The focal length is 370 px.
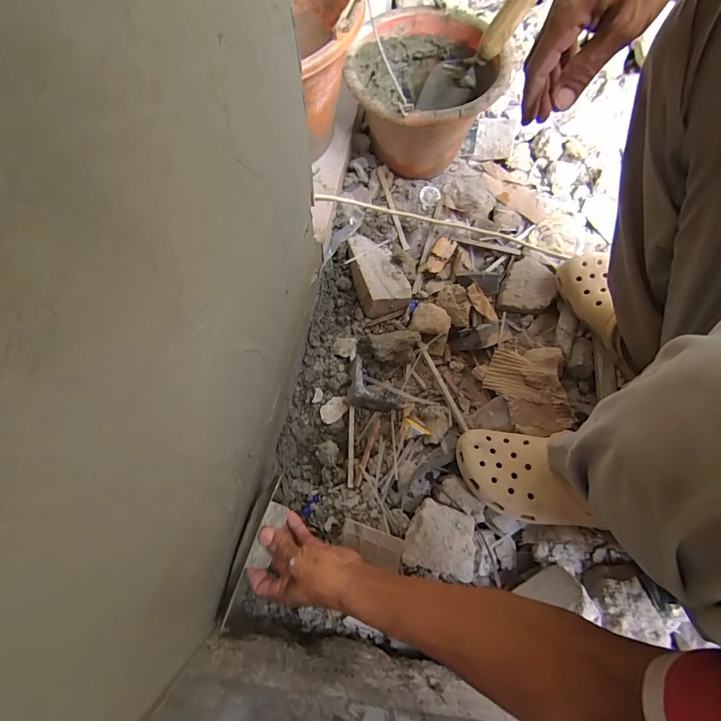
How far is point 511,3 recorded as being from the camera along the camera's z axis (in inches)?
19.20

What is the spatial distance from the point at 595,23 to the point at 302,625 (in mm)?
714

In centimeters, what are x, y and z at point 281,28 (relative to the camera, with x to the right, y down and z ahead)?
(-6.1, -25.4, 28.1)

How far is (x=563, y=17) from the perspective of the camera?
29.9 centimetres

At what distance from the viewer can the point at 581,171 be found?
690 mm

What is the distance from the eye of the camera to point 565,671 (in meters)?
0.270

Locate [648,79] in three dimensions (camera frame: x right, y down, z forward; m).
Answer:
(0.270, -0.264, 0.345)

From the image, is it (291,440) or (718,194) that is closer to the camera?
(718,194)

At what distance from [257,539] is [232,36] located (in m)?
0.461

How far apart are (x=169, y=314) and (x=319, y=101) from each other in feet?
1.555

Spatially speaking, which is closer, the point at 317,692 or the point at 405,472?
the point at 317,692

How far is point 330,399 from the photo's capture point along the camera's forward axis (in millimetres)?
594

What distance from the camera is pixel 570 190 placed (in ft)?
2.246

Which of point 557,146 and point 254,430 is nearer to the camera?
point 254,430

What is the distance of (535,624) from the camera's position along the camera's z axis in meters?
0.302

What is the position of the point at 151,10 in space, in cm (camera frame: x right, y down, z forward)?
(-8.4, -14.0, 14.7)

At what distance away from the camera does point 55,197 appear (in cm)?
12.2

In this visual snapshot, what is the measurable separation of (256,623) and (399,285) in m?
0.542

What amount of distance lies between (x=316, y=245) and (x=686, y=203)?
1.440 feet

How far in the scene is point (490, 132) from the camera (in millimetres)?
715

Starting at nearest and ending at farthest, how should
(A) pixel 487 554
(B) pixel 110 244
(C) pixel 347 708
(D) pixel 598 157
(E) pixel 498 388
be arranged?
(B) pixel 110 244
(C) pixel 347 708
(A) pixel 487 554
(E) pixel 498 388
(D) pixel 598 157

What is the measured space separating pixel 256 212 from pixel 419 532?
420 mm

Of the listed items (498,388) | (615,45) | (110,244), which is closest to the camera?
(110,244)
